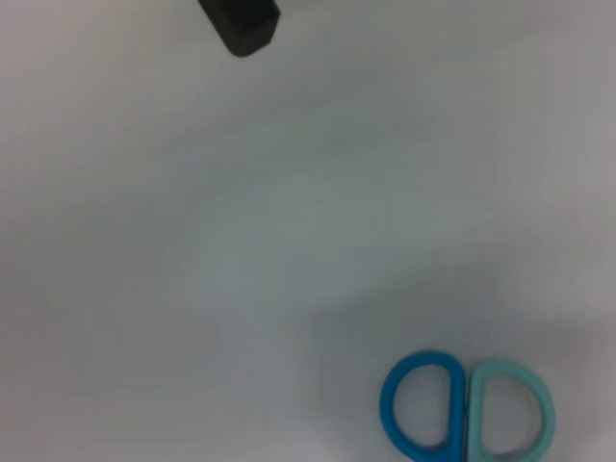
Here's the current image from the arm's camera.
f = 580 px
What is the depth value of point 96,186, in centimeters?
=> 20.8 centimeters
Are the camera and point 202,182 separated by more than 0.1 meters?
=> Yes
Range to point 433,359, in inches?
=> 7.4 inches
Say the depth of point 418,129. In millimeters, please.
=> 197 millimeters
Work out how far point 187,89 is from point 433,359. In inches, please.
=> 5.0 inches
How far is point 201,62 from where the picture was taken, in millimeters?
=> 209 millimeters
